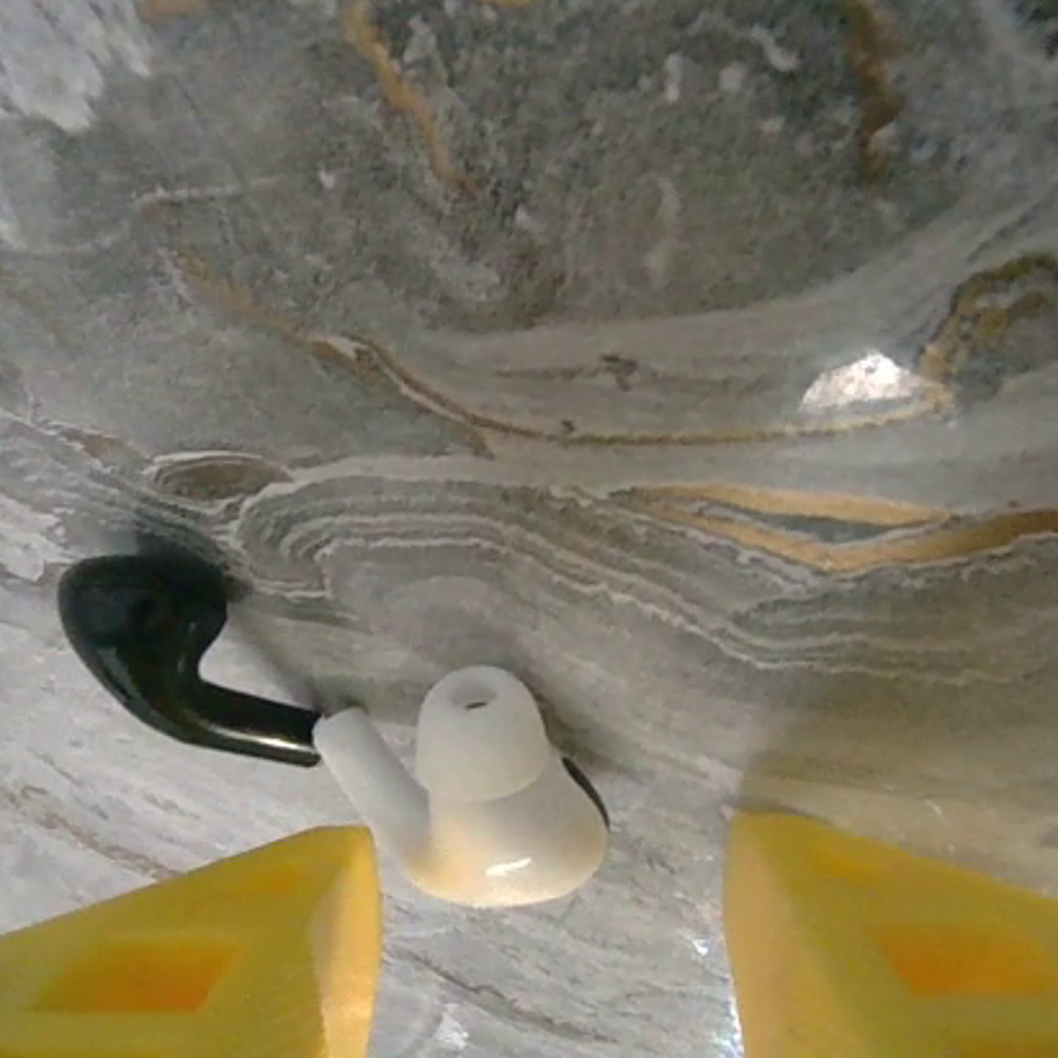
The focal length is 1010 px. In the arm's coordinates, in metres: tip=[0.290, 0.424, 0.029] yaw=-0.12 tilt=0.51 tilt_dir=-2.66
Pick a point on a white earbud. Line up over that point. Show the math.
White earbud: at (495, 827)
Spot straight below the gripper: (559, 855)
Gap right in the picture ≈ -0.005 m
Gap up in the picture ≈ 0.003 m
Picture right, in the arm's axes = (cos(yaw), sin(yaw)) = (cos(-0.12), sin(-0.12)) = (0.993, -0.120)
Picture up, in the arm's axes = (-sin(yaw), cos(yaw)) = (0.120, 0.993)
Move = gap right × picture right + gap up × picture up = -0.005 × (0.993, -0.120) + 0.003 × (0.120, 0.993) = (-0.005, 0.004) m
New position = tip + move = (0.290, 0.424) + (-0.005, 0.004) = (0.285, 0.428) m
Length of the move = √((-0.005)² + 0.004²) = 0.006 m
Already lined up (within 0.02 m)? 0.006 < 0.02, so yes
